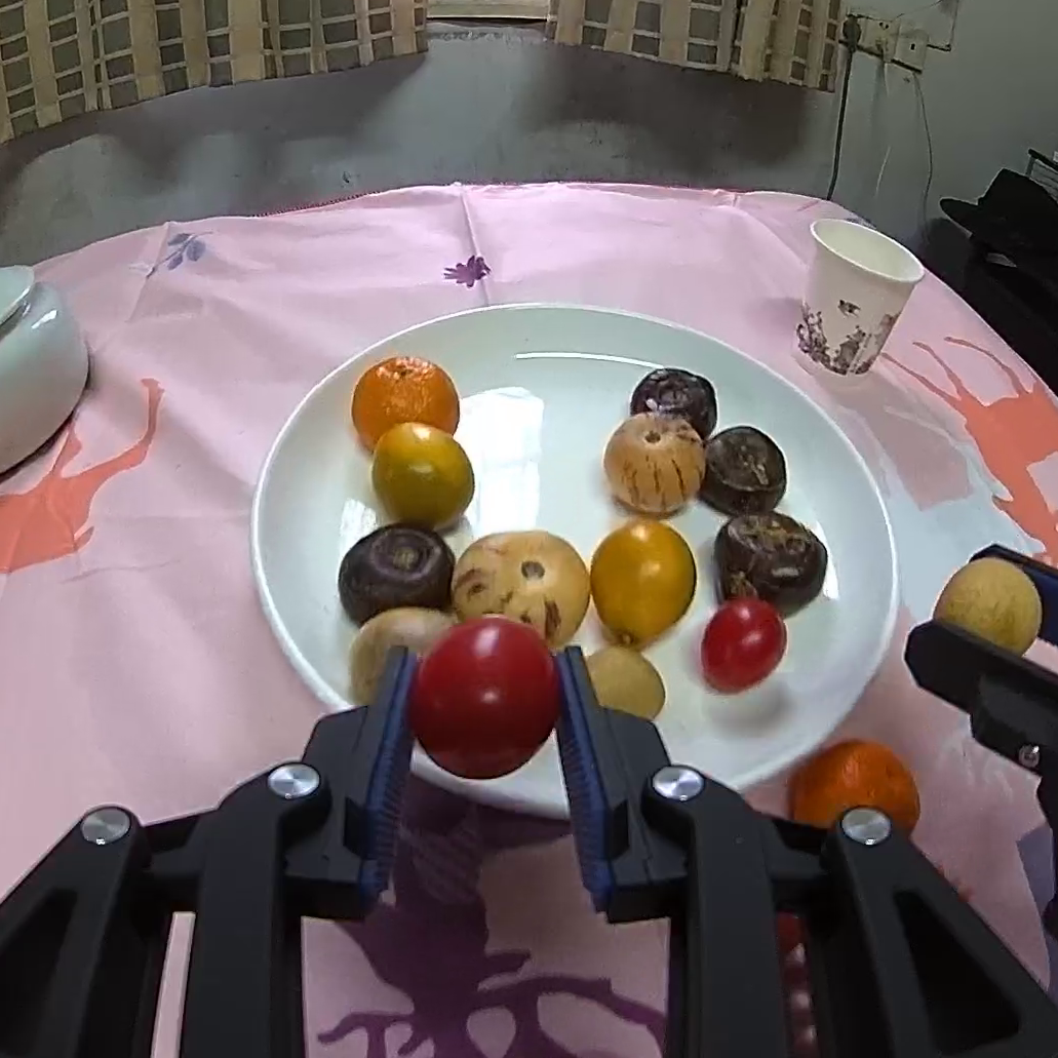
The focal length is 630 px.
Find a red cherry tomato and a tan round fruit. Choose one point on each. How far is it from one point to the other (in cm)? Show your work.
Red cherry tomato: at (484, 701), depth ≈ 10.1 cm
Tan round fruit: at (524, 576), depth ≈ 19.7 cm
Difference across the image ≈ 1.6 cm
Depth difference = 19.7 - 10.1 = 9.6 cm
Distance = sqrt(difference across the image^2 + depth difference^2) = sqrt(1.6^2 + 9.6^2) = 9.7 cm
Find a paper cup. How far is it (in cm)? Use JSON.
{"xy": [861, 279], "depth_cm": 27.3}
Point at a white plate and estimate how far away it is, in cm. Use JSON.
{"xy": [547, 377], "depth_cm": 30.9}
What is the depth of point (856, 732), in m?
0.19
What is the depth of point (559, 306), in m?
0.32
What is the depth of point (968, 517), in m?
0.26
